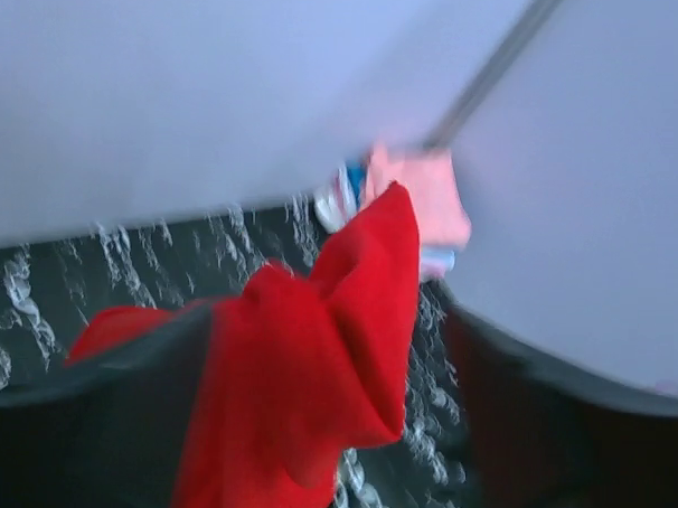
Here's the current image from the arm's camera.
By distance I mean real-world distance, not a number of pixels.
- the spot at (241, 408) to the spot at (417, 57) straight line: 0.690 metres
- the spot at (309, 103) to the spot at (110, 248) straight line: 0.375 metres
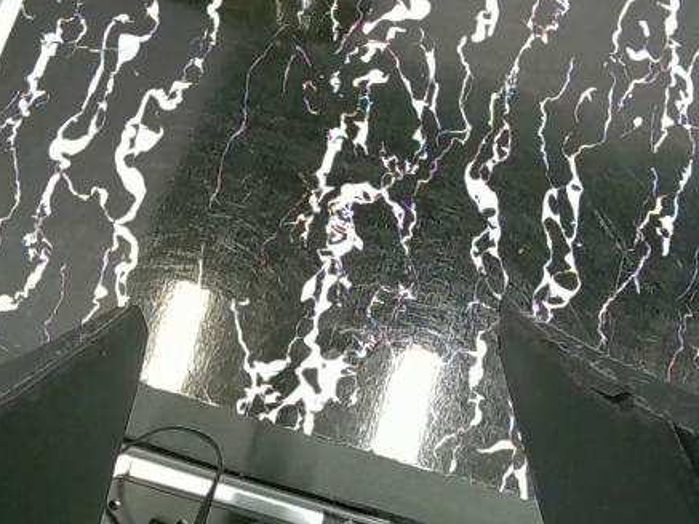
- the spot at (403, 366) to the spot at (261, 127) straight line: 0.174 metres
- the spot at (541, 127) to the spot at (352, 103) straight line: 0.126 metres
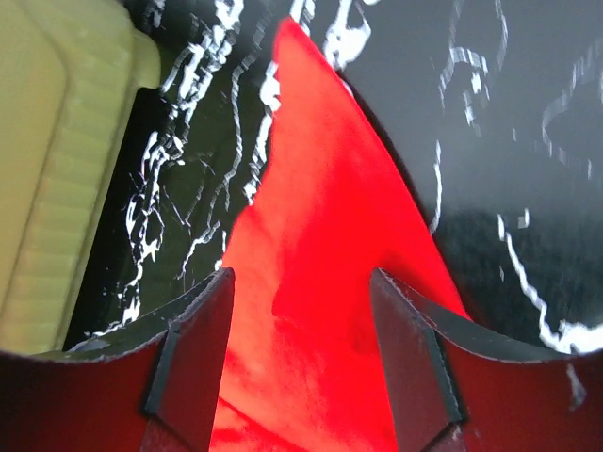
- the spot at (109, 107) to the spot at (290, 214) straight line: 0.165 metres
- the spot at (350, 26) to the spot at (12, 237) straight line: 0.234 metres
